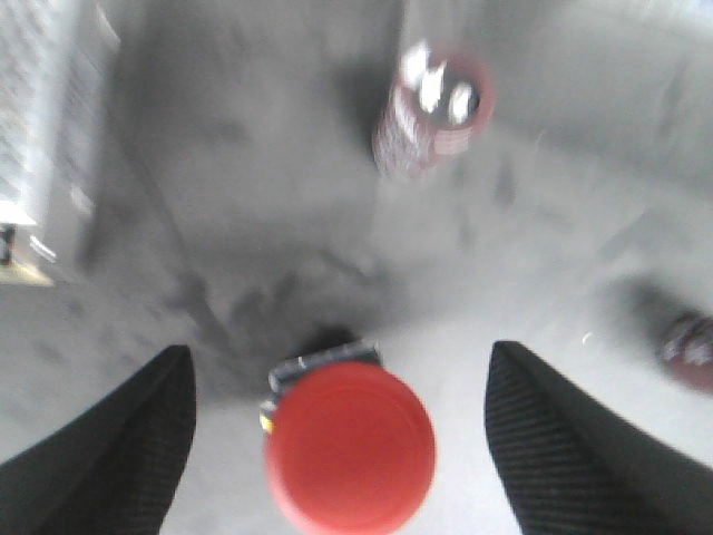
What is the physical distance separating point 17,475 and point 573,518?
0.079 meters

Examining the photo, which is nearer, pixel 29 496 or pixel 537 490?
pixel 29 496

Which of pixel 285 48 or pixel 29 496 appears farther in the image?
pixel 285 48

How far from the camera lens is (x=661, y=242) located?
22.1 cm

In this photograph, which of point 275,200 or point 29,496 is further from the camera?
point 275,200

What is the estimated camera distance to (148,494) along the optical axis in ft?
0.306

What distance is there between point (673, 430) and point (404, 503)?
0.463 ft

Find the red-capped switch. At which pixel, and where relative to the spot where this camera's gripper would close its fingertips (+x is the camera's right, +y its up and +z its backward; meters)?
(348,457), offset (0.001, -0.020, -0.009)

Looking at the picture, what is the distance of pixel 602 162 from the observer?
224 mm

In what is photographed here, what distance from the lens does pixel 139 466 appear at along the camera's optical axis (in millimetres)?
90

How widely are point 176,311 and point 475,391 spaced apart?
0.116 m

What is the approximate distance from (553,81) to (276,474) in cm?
18.4

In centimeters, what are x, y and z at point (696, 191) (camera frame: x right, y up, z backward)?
(14.2, 2.1, -22.5)

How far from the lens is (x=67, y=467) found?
0.073 metres

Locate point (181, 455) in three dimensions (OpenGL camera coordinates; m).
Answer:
(-0.032, -0.042, -0.110)

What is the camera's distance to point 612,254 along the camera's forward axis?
219mm

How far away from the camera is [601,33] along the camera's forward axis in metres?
0.230

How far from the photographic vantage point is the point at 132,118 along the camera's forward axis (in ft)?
0.695
